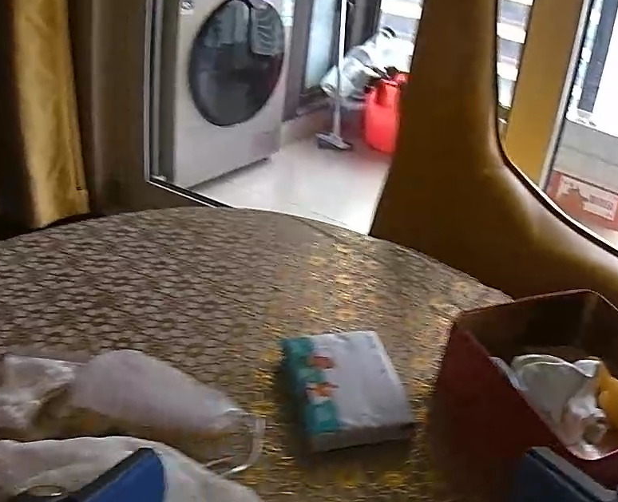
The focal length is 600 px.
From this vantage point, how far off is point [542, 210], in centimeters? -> About 87.2 cm from the camera.
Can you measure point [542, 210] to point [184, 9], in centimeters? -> Straight line: 125.2 cm.
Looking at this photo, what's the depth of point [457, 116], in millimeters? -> That's 871 mm.
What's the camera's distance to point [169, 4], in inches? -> 63.6 in or so.
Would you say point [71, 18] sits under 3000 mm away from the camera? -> Yes
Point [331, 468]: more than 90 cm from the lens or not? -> No
